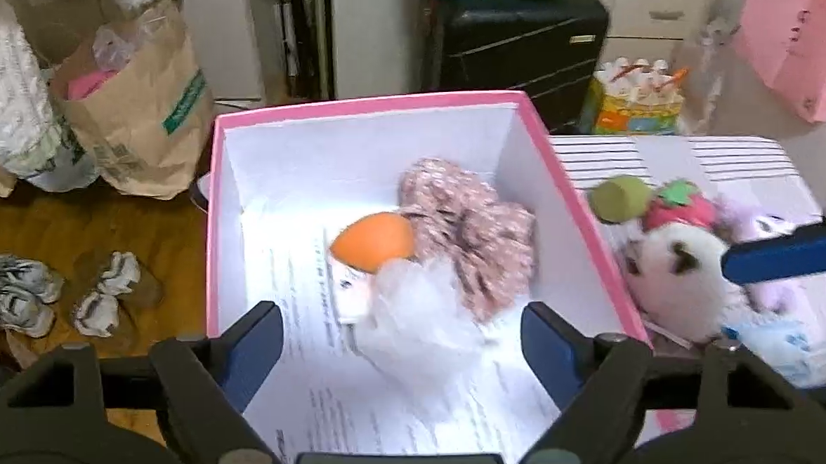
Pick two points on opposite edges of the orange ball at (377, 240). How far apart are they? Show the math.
Actual size ≈ 5.0 cm
Edge pixels: (337, 258), (410, 226)
Size in the image = √((410 - 337)² + (258 - 226)²) = 80 px
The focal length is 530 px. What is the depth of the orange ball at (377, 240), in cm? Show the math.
Distance = focal length · actual size / size in the image = 530 · 5.0 / 80 = 33.1 cm
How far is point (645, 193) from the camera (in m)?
0.384
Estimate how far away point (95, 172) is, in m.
1.003
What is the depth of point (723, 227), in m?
0.396
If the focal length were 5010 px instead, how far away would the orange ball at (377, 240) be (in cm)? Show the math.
Distance = focal length · actual size / size in the image = 5010 · 5.0 / 80 = 313.1 cm
